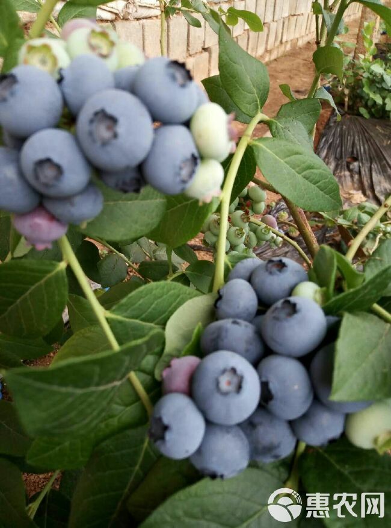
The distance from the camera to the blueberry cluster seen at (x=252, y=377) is 169mm.
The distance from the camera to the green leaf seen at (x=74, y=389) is 155mm.
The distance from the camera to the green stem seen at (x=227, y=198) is 218mm.
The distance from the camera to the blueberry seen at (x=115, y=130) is 149mm.
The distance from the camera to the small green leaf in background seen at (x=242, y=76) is 263mm.
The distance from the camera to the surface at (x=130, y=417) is 190mm.
